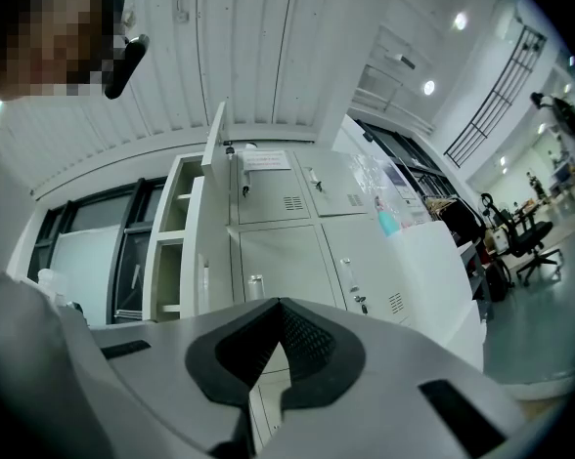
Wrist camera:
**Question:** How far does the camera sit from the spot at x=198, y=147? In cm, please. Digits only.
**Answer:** 125.1

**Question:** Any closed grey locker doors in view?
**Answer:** Yes.

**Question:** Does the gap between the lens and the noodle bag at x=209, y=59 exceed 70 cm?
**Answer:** No noodle bag in this image.

